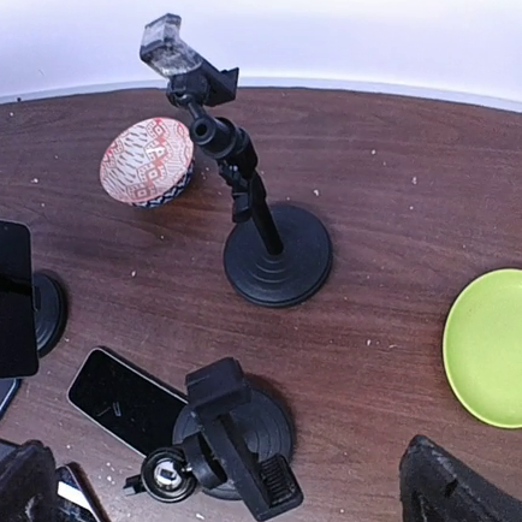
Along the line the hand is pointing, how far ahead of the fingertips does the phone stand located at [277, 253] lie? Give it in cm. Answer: 30.2 cm
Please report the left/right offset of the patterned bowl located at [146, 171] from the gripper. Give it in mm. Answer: left by 96 mm
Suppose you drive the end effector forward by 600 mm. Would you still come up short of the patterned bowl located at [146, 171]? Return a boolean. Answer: false
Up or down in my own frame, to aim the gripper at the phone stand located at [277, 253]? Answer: down
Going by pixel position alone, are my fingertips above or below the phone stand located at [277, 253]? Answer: below
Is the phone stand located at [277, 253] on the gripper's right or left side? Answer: right
